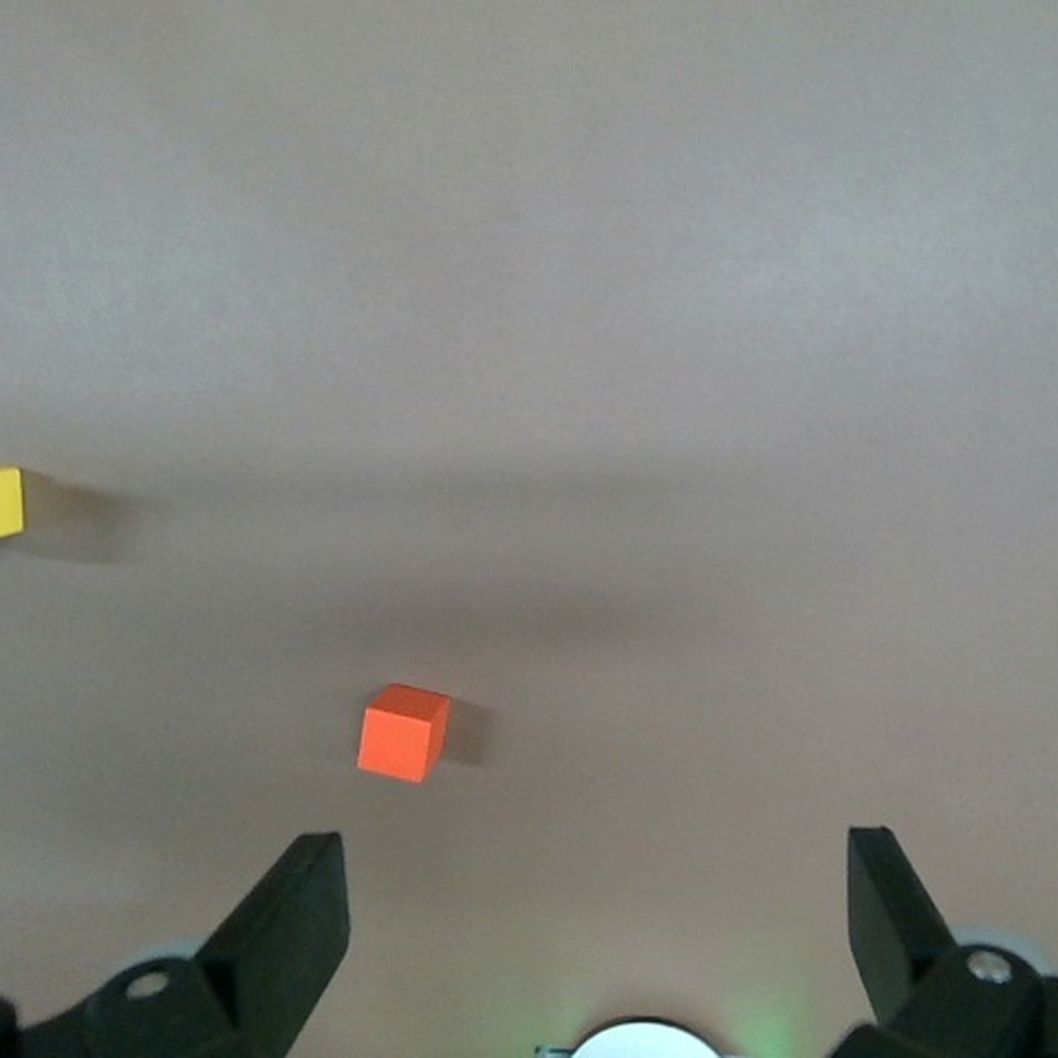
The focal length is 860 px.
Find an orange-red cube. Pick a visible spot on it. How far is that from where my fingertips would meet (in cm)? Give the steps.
Where the fingertips would meet: pixel (597, 843), depth ≈ 16.4 cm
Orange-red cube: pixel (406, 721), depth ≈ 61.4 cm
Forward = object depth − fingertip depth = 61.4 − 16.4 = 45.0 cm
Right of the fingertips ≈ -16.7 cm
Down from the fingertips ≈ 7.7 cm
Total distance = √(forward² + right² + down²) = √(45.0² + (-16.7)² + 7.7²) = 48.6 cm
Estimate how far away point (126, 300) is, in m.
0.614
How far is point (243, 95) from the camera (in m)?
0.579
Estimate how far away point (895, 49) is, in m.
0.543
